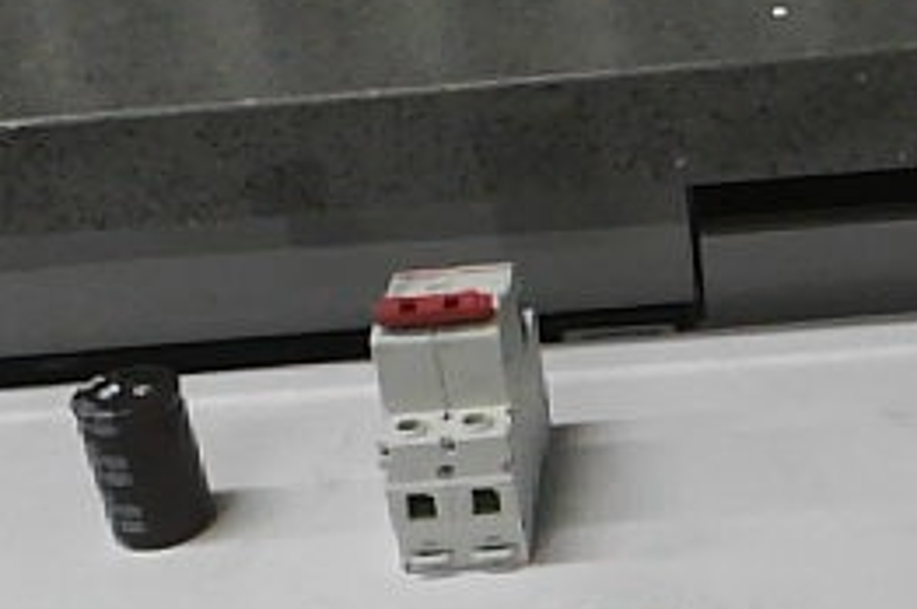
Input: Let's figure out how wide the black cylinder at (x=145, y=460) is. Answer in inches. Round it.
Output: 1 in
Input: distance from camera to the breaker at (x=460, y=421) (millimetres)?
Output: 459 mm
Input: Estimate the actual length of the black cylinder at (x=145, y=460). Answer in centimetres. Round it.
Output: 5 cm
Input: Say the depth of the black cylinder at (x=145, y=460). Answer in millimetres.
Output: 488 mm
